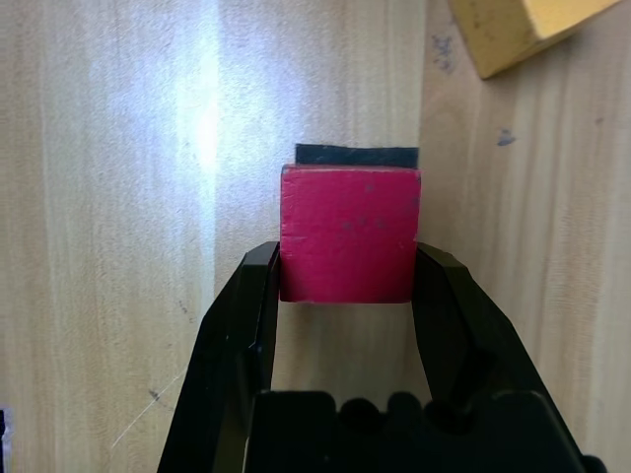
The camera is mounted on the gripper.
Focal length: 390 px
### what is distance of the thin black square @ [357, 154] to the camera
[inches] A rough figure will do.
6in

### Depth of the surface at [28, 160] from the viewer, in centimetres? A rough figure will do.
15cm

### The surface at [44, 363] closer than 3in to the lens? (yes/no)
no

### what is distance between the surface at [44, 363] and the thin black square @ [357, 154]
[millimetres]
156mm

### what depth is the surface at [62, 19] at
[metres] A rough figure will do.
0.15m

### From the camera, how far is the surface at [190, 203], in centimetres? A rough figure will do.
15cm

